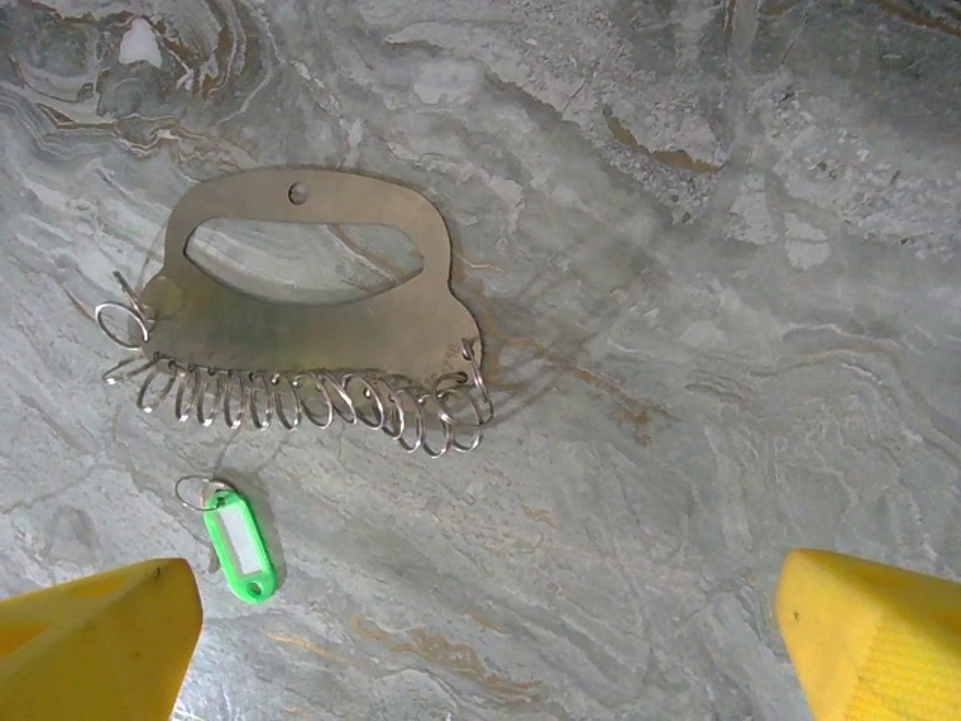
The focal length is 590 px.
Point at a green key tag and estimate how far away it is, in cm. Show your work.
Position in the image: (228, 517)
Edges: (217, 490), (260, 601)
Apparent size = sqrt((260 - 217)^2 + (601 - 490)^2) = 119 px
Actual size ≈ 4.9 cm
Distance = focal length * actual size / apparent size = 590 * 4.9 / 119 = 24.3 cm
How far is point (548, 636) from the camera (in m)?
0.21
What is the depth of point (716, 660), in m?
0.19
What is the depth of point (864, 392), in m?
0.17
